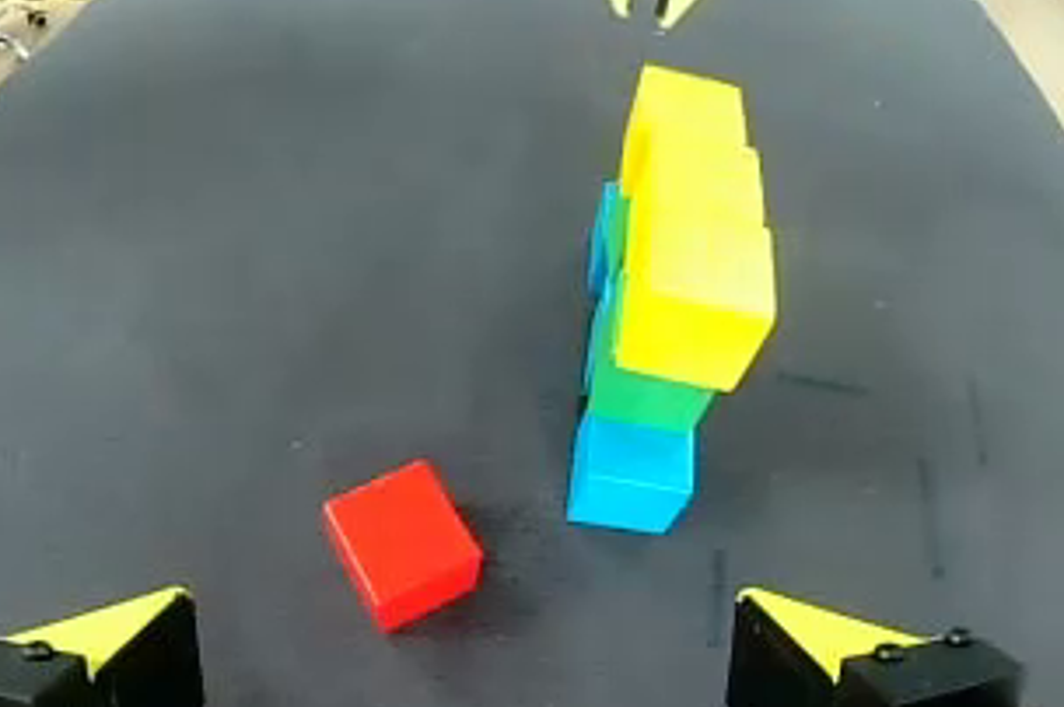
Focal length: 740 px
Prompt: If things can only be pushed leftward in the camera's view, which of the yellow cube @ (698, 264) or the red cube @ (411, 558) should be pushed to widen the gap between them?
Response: the red cube

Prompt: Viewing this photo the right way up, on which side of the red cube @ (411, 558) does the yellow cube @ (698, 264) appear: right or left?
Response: right

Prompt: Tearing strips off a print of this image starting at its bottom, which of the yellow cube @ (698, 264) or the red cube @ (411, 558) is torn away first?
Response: the red cube

